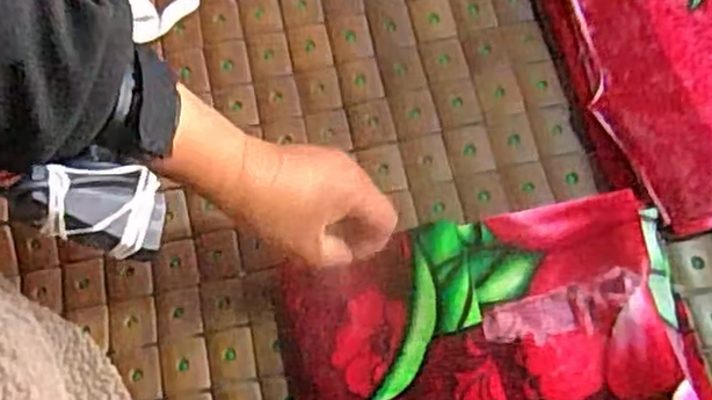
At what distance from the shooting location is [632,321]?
0.488 meters

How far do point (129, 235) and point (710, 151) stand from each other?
0.372 meters

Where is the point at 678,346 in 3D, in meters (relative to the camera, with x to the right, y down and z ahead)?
(0.198, 0.091, 0.484)

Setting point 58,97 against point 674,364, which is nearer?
point 58,97

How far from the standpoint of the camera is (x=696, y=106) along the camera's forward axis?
537 millimetres

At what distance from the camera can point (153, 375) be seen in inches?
19.76

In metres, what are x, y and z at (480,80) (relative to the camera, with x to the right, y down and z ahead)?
(0.089, -0.084, 0.578)

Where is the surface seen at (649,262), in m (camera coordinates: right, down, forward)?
(0.183, 0.040, 0.496)

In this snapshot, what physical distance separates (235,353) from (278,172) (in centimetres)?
13.9

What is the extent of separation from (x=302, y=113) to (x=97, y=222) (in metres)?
0.248

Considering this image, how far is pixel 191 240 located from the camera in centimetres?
54.2

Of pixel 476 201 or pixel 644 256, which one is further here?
pixel 476 201

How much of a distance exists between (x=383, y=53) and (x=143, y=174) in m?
0.267

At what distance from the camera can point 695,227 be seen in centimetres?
52.6

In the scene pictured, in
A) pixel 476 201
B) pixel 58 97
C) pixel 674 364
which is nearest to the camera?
pixel 58 97

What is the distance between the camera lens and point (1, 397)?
12.85 inches

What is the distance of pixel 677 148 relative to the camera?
52.2 cm

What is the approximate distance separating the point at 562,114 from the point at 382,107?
12.8cm

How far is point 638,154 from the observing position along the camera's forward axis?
52.5cm

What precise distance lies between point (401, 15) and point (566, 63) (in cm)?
12.7

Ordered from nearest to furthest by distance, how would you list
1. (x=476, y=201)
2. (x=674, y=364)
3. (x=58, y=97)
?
(x=58, y=97) < (x=674, y=364) < (x=476, y=201)

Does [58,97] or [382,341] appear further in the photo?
[382,341]

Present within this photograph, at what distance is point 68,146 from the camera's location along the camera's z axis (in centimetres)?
36.0
